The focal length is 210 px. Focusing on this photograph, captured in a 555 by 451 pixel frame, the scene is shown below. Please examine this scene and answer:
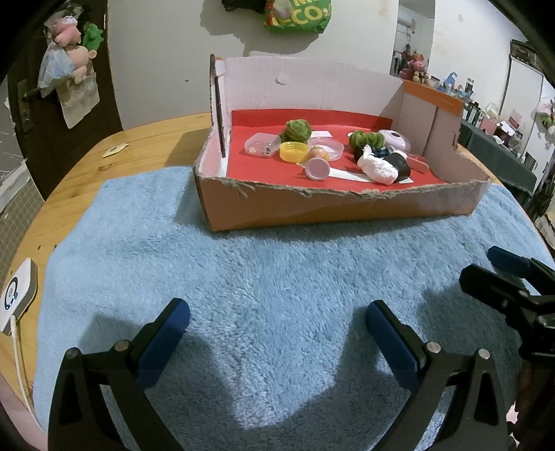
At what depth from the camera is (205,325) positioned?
0.103m

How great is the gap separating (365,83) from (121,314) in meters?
0.384

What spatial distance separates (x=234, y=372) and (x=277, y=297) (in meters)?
0.048

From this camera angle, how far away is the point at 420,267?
129 millimetres

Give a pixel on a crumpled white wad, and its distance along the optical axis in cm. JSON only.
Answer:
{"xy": [377, 170], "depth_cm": 17.4}

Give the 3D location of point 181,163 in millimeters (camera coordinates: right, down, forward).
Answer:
(-114, -91, 221)

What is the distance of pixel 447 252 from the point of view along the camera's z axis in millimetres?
138

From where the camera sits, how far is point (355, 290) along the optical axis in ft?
0.392

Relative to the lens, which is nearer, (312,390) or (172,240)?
(312,390)

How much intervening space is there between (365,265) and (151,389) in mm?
149

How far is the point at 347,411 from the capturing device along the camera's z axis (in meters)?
0.075

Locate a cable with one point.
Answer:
(18, 358)

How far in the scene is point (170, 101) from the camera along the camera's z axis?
3.221 feet

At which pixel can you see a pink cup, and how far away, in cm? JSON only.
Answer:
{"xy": [317, 170], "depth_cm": 17.1}

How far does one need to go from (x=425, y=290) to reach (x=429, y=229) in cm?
6.7

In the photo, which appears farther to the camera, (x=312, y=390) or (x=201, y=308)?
(x=201, y=308)

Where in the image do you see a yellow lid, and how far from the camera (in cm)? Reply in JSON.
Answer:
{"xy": [293, 151], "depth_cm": 19.9}

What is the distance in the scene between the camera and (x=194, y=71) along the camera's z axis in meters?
0.866

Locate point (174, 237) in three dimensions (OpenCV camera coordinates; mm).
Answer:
(-75, -2, 141)

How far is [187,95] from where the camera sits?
97.6 centimetres

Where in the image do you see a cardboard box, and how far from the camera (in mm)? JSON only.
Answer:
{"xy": [340, 205], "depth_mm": 119}

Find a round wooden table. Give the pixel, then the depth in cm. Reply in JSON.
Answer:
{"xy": [138, 142], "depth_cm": 28.6}
